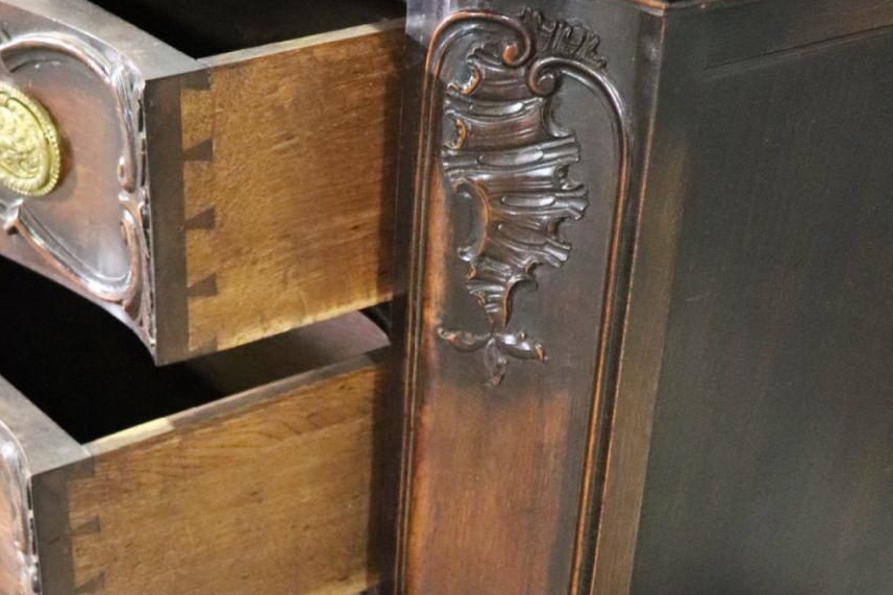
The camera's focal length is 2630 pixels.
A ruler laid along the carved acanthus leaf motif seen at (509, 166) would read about 0.18 m.
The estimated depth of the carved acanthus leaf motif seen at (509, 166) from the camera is 1.30 m.
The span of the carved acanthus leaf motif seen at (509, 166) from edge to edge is 0.07 m.
